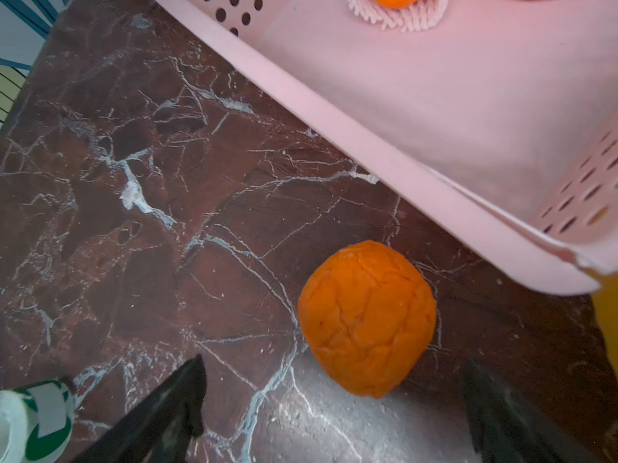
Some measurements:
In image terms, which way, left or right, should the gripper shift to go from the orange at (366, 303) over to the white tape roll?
left
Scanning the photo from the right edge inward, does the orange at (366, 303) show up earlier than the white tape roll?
yes
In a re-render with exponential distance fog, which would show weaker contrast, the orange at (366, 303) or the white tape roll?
the white tape roll
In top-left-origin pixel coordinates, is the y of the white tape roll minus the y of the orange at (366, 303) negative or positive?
positive
